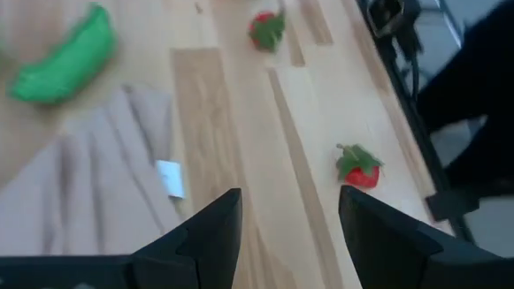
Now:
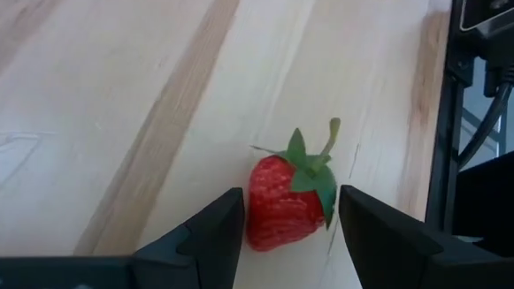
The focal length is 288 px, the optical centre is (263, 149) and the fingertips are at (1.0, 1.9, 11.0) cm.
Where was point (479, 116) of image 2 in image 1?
[409, 68]
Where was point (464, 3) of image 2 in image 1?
[370, 17]
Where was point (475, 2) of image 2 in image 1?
[376, 17]
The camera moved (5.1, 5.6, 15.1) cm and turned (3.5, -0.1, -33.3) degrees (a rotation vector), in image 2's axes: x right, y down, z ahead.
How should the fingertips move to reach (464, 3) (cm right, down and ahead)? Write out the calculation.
Same point in image 1: (370, 17)
Lens distortion: small
Corrected for the turn = (370, 17) rotated by (-3.5, 0.1, 33.3) degrees = (418, 115)
Shift in y = 115 − 3 = 112 px
Pixels from centre = 115 − 149 = -34 px
Depth = (focal length × move down − pixels from centre × move ahead) / shift = (288 × 5.6 − (-34) × 15.1) / 112 = (1612.8 − (-513.4)) / 112 = 2126.2 / 112 = 19.0 cm
Right of the camera ≈ 13.6 cm
Down from the camera ≈ -9.9 cm
Offset = (right, down, depth) − fingertips = (13.6, -9.9, 19.0) − (1.0, 1.9, 11.0) = (12.6, -11.8, 8.0) cm
Would the fingertips close on that exact spot? no
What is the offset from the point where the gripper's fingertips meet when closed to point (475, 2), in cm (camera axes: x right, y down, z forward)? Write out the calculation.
Same point in image 1: (376, 17)
Lens distortion: small
Corrected for the turn = (376, 17) rotated by (-3.5, 0.1, 33.3) degrees = (423, 118)
Shift in y = 118 − 2 = 116 px
Pixels from centre = 118 − 149 = -31 px
Depth = (focal length × move down − pixels from centre × move ahead) / shift = (288 × 5.6 − (-31) × 15.1) / 116 = (1612.8 − (-468.1)) / 116 = 2080.9 / 116 = 17.9 cm
Right of the camera ≈ 13.4 cm
Down from the camera ≈ -9.3 cm
Offset = (right, down, depth) − fingertips = (13.4, -9.3, 17.9) − (1.0, 1.9, 11.0) = (12.4, -11.2, 6.9) cm
Would the fingertips close on that exact spot? no
